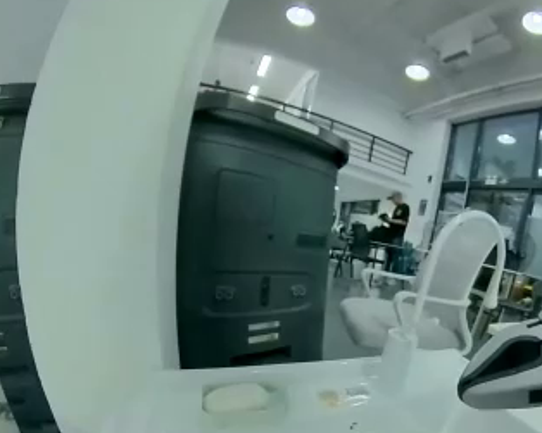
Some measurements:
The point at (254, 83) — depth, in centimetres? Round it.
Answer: I'd say 607 centimetres.
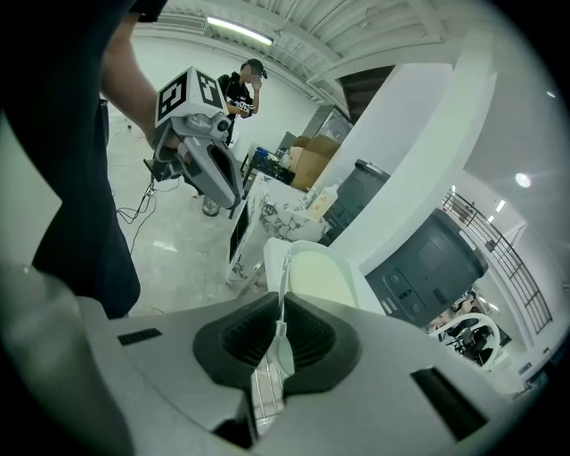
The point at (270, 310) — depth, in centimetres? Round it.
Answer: I'd say 9 centimetres.
